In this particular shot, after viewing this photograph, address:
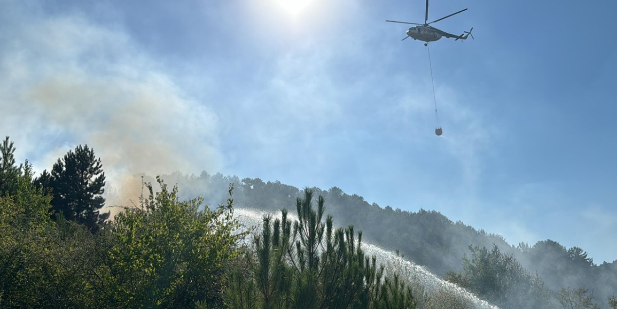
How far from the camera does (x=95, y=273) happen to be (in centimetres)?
1498

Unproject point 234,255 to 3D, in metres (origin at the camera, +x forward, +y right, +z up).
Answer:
(16.48, -2.86, -3.89)

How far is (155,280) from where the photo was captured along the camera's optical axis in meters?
14.6

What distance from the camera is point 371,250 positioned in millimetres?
61368

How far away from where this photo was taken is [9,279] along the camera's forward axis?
51.7 ft

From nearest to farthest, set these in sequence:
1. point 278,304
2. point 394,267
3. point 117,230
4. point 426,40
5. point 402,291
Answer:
point 278,304
point 402,291
point 117,230
point 426,40
point 394,267

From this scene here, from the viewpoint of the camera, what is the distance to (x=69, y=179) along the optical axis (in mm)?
40374

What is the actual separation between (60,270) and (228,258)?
5997mm

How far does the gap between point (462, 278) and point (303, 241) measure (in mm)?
69231

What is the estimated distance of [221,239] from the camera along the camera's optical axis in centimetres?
1699

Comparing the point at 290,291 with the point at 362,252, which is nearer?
the point at 290,291

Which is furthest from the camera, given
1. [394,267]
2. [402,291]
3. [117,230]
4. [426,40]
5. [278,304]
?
[394,267]

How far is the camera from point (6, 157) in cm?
3244

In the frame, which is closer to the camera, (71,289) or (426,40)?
(71,289)

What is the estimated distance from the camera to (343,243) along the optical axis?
14.2 meters

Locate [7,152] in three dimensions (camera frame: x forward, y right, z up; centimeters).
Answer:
(3266, -2300, 12)

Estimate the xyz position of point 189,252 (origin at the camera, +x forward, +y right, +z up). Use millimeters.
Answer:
(15716, -4375, -3589)

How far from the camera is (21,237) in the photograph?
17184 millimetres

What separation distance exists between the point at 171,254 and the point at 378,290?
24.4ft

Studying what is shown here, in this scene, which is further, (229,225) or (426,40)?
(426,40)

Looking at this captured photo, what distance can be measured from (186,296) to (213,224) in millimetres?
3167

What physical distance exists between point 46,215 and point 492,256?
71964mm

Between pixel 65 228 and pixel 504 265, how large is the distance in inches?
2881
